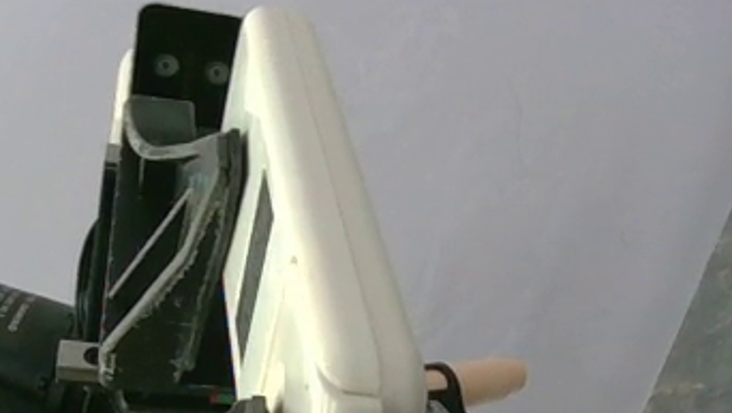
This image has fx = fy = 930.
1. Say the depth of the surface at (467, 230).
The camera's distance to the surface at (467, 230) comes out to 82.7 cm.
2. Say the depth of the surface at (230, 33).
The camera's distance to the surface at (230, 33) comes out to 33.2 cm.
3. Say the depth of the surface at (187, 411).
The camera's distance to the surface at (187, 411) comes out to 25.4 cm.
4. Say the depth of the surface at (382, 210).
The camera's distance to the surface at (382, 210) comes out to 81.2 cm.
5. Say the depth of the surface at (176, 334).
The camera's distance to the surface at (176, 334) comes out to 22.5 cm.
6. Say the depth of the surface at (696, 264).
The camera's distance to the surface at (696, 264) comes out to 85.9 cm.
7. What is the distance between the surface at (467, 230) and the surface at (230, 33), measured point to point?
The vector from the surface at (467, 230) to the surface at (230, 33) has a length of 52.1 cm.
